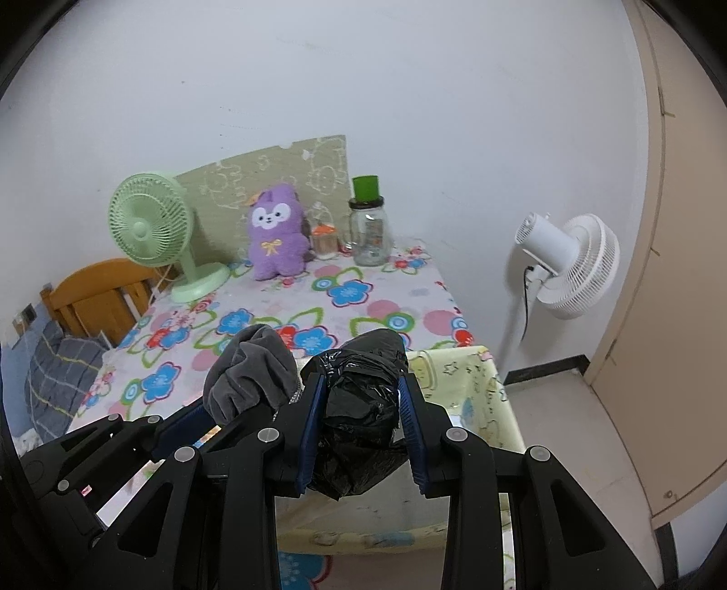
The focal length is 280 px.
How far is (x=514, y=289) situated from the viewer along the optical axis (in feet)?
2.61

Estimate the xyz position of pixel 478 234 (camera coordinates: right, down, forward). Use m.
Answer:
(0.317, -0.209, 0.694)

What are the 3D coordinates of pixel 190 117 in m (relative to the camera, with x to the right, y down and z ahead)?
(-0.426, -0.482, 0.473)

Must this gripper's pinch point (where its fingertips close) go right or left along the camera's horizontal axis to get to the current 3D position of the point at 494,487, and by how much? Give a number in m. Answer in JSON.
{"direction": "right", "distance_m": 0.032}

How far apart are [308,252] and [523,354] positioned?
93.9cm

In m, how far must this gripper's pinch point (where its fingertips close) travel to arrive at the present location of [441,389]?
0.14

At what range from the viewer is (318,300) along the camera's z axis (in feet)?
1.64

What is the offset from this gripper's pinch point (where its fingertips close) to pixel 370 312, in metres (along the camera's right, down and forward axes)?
(0.014, -0.034, 0.322)

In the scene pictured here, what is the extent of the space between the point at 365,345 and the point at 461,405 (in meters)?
0.17

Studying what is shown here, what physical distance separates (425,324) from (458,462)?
0.35 metres

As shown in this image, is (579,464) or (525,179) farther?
(579,464)

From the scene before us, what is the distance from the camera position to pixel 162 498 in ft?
0.15

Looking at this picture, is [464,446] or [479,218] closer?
[464,446]

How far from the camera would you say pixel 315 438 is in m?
0.09

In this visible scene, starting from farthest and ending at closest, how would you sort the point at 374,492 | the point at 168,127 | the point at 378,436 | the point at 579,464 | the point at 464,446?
1. the point at 579,464
2. the point at 168,127
3. the point at 374,492
4. the point at 378,436
5. the point at 464,446

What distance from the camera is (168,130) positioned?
1.570ft

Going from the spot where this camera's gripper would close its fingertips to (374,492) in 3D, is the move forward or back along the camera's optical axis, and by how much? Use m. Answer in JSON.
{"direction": "forward", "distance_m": 0.086}

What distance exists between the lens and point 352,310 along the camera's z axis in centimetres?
46.2

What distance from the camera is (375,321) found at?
43.3cm

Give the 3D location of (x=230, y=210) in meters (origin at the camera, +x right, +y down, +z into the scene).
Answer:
(-0.338, -0.261, 0.633)

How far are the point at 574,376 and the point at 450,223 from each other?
1.08 meters

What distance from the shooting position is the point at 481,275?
76.5cm

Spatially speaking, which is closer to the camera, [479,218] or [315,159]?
[315,159]

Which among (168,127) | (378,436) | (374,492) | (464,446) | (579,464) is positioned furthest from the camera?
(579,464)

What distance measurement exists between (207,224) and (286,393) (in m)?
0.70

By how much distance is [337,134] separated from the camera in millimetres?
545

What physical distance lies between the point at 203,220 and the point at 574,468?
1520 millimetres
